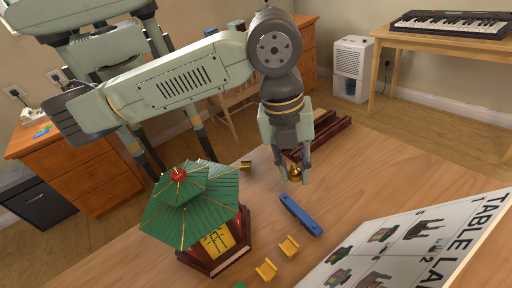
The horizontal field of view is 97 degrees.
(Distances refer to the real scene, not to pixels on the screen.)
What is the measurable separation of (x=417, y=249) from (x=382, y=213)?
278mm

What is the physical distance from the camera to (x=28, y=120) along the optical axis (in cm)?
144.3

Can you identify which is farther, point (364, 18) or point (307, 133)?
point (364, 18)

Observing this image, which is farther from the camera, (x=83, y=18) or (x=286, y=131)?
(x=83, y=18)

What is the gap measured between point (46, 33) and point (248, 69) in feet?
2.123

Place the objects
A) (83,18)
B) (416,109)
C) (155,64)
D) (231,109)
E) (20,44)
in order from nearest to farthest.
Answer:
(155,64)
(83,18)
(20,44)
(416,109)
(231,109)

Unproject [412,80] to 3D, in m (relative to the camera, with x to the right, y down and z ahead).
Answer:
(1.345, -0.546, 1.977)

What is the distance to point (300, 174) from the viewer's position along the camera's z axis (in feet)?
1.461

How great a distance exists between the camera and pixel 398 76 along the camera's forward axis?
80.96 inches

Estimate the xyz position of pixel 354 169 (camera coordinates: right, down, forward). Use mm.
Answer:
(263, 68, 615)

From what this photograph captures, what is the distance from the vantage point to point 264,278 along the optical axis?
0.436 metres

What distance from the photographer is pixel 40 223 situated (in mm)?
1740

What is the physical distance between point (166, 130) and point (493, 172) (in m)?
2.562

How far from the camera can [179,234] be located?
388 mm

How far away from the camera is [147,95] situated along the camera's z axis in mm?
320

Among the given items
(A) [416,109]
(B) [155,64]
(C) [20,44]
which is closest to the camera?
(B) [155,64]

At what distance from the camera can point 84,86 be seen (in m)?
0.382

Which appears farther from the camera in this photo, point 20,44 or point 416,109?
point 416,109

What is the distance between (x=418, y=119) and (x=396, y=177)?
5.384 feet

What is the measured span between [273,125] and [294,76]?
0.261ft

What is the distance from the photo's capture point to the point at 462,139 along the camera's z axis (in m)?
1.620

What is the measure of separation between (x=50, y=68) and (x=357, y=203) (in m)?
2.163

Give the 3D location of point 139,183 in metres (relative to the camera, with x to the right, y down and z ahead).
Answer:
(-0.895, 0.303, 1.766)
